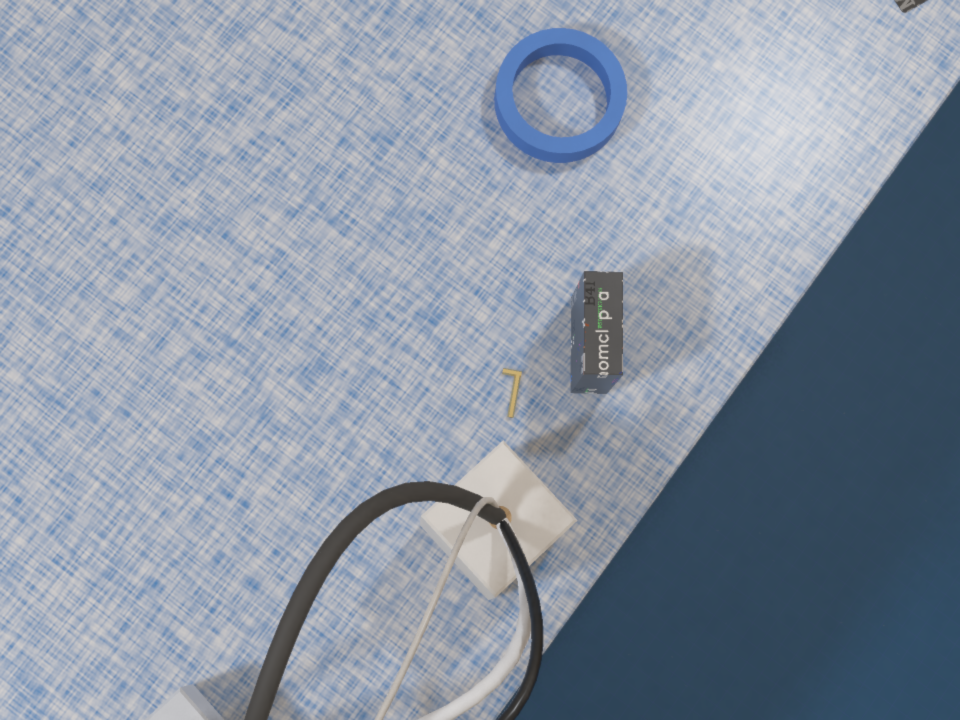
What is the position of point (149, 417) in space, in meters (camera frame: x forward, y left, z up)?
(1.090, 0.246, -0.043)

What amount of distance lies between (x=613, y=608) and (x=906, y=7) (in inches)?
31.44

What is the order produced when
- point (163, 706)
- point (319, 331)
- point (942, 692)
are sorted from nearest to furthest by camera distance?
point (163, 706), point (319, 331), point (942, 692)

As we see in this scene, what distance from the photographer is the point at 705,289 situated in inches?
44.41

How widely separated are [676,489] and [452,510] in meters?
0.78

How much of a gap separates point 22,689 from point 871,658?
102.8 centimetres

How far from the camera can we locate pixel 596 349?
1.03 m

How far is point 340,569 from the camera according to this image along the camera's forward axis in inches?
42.37

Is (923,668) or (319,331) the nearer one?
(319,331)

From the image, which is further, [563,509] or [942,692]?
[942,692]

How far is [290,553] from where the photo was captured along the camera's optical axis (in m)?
1.08

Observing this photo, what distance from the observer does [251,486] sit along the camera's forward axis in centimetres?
108.4

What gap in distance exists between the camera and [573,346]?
1.09 m

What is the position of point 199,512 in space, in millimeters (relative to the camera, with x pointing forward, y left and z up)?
(1079, 206, -112)

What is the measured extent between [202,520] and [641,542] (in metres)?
0.76

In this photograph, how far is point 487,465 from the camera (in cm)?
100.2

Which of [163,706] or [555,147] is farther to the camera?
[555,147]

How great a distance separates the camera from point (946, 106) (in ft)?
6.02

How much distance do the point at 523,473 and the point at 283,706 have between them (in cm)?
24.9

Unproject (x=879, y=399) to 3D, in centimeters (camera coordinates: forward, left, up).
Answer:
(176.3, -48.0, -4.7)

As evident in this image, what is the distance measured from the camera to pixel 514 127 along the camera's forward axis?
3.671 ft

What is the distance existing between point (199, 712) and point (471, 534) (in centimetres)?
22.0

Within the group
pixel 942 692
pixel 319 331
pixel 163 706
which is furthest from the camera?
pixel 942 692
